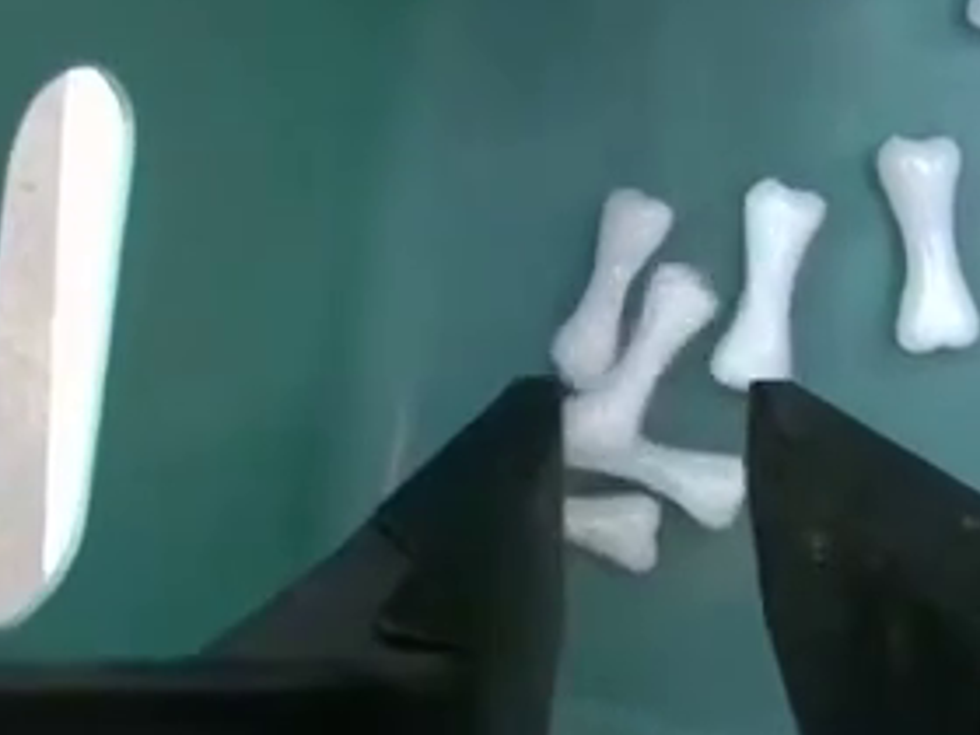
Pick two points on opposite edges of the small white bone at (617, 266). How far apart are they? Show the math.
True size ≈ 2.6 cm
Edge pixels: (572, 386), (645, 193)
Apparent size = √((645 − 572)² + (386 − 193)²) = 206 px
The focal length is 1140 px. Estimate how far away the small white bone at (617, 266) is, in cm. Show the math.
Depth = focal length × true size / apparent size = 1140 × 2.6 / 206 = 14.4 cm
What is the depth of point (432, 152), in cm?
14.3
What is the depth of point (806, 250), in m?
0.137
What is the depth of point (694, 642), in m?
0.144
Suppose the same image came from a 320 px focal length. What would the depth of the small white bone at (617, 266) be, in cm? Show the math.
Depth = focal length × true size / apparent size = 320 × 2.6 / 206 = 4.0 cm
